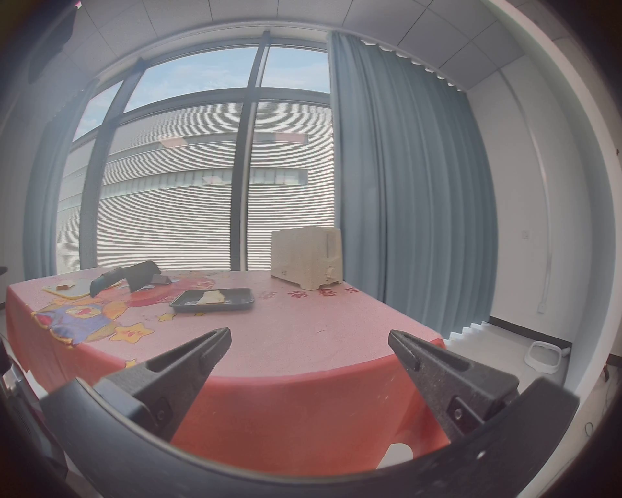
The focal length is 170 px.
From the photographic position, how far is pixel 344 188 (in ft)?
2.922

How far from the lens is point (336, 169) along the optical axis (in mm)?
896

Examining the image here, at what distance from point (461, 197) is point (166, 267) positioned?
7.608 feet

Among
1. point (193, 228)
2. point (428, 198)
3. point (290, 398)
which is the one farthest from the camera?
point (428, 198)

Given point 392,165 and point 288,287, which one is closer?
point 288,287

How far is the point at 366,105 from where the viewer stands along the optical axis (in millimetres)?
856

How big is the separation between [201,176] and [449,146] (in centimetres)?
196.1

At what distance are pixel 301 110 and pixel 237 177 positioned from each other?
0.690 metres

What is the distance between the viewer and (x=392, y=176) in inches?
37.39

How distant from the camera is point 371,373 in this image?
0.143m

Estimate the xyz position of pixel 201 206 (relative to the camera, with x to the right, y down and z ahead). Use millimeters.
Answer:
(-697, -277, 953)

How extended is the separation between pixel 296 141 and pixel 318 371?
1.224m

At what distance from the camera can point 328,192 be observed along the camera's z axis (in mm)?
1067

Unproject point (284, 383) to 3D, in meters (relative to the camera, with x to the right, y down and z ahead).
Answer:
(-0.023, 0.121, 0.127)

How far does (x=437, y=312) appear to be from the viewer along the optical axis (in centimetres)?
112.0

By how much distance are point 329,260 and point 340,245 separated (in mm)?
66

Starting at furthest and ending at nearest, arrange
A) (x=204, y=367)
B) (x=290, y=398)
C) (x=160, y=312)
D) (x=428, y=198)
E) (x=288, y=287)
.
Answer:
(x=428, y=198) > (x=288, y=287) > (x=160, y=312) > (x=290, y=398) > (x=204, y=367)

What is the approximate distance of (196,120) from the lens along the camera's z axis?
90.7cm

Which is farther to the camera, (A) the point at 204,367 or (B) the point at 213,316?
(B) the point at 213,316

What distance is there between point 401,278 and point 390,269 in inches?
5.04

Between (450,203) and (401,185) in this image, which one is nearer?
(401,185)

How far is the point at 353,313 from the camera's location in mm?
281

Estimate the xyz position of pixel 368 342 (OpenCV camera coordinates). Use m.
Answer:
(0.073, 0.117, 0.189)
